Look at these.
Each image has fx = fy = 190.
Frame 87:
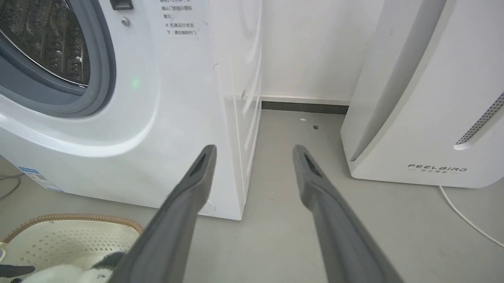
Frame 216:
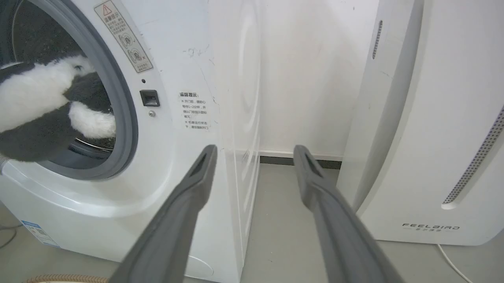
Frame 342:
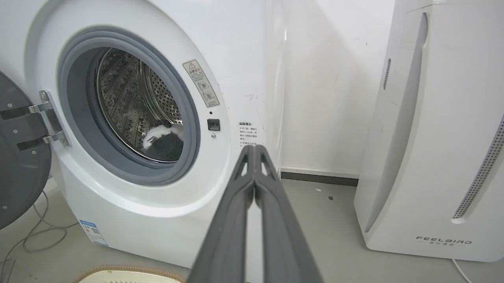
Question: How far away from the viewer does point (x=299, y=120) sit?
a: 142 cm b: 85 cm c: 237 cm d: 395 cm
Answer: b: 85 cm

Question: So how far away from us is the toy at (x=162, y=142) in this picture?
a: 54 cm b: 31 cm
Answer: a: 54 cm

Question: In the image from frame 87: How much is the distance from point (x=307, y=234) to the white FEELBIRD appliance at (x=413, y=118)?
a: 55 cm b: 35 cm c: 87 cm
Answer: b: 35 cm

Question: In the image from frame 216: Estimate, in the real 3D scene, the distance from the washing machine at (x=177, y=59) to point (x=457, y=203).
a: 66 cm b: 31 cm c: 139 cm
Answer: a: 66 cm

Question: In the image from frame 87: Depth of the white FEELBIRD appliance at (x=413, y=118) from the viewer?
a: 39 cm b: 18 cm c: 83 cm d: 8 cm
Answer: a: 39 cm

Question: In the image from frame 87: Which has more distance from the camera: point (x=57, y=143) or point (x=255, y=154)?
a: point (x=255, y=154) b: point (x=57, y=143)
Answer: a: point (x=255, y=154)

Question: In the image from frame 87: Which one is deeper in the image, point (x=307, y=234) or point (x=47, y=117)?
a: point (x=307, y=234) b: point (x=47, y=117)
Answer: a: point (x=307, y=234)

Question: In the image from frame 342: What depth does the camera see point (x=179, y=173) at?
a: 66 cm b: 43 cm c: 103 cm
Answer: b: 43 cm

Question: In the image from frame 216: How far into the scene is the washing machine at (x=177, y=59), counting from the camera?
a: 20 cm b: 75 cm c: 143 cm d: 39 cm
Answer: a: 20 cm

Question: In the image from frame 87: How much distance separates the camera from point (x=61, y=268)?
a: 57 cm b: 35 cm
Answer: b: 35 cm

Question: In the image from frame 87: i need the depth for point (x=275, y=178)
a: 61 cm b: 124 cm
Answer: a: 61 cm

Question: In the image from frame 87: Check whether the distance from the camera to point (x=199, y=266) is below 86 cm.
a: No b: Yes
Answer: b: Yes

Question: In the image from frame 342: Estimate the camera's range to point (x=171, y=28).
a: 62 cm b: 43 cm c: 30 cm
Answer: c: 30 cm

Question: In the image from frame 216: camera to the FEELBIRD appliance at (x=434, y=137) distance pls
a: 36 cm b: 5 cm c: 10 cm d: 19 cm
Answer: a: 36 cm

